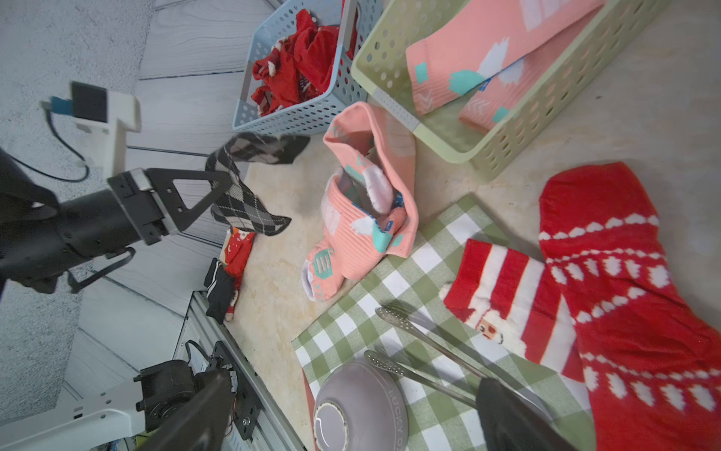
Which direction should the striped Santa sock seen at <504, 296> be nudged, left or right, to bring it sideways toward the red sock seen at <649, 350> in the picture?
right

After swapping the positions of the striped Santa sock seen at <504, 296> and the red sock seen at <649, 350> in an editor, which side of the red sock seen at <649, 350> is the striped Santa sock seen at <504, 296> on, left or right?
right

